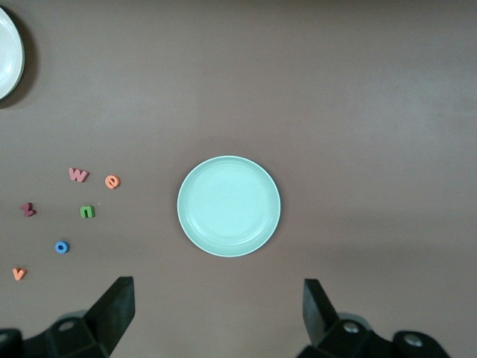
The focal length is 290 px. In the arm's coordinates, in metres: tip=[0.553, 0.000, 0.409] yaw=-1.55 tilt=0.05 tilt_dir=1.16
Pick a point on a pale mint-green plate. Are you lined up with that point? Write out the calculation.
Pale mint-green plate: pixel (229, 198)
Going straight down, the gripper lands at: (241, 190)
Gap right in the picture ≈ -0.025 m
Gap up in the picture ≈ -0.014 m
Picture right, in the arm's axes = (cos(yaw), sin(yaw)) = (cos(-1.55), sin(-1.55)) = (0.021, -1.000)
Picture up, in the arm's axes = (-sin(yaw), cos(yaw)) = (1.000, 0.021)
Move = gap right × picture right + gap up × picture up = -0.025 × (0.021, -1.000) + (-0.014) × (1.000, 0.021) = (-0.015, 0.025) m
Goal = tip + move = (0.553, 0.000) + (-0.015, 0.025) = (0.538, 0.025) m
Distance to move = √((-0.015)² + 0.025²) = 0.029 m
Lined up (within 0.02 m)? 0.029 ≥ 0.02, so no
